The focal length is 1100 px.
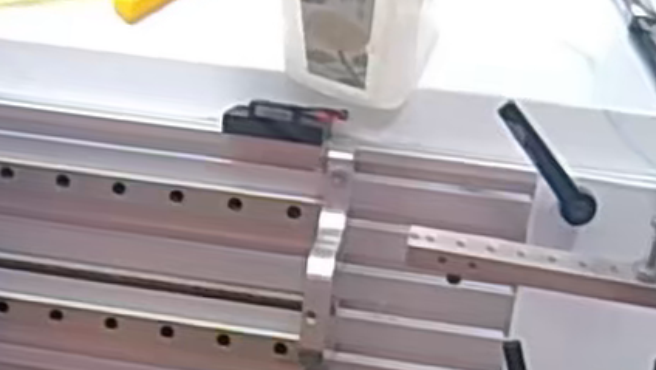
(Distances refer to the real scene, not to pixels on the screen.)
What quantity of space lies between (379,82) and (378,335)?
0.110m

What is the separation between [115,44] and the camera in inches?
19.17

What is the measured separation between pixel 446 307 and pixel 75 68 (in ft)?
0.636

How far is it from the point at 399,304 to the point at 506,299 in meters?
0.045

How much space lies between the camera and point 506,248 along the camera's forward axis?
0.360 meters

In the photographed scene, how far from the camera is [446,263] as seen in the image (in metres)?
0.363

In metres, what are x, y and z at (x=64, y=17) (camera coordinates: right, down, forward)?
(-0.117, -0.074, 0.490)

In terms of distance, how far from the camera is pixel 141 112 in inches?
19.10

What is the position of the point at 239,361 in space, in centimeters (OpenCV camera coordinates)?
(-3.8, 7.6, 47.2)

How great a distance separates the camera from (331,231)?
0.441m

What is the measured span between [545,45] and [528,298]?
108mm

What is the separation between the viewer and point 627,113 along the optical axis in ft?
1.484

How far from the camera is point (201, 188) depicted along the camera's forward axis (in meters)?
0.462

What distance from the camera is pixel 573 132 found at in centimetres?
45.6

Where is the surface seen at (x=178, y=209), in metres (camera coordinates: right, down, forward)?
(-0.063, 0.010, 0.462)

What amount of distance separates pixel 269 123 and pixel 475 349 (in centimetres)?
13.1

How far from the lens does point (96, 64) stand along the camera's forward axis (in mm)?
487

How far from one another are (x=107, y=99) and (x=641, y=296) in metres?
0.251
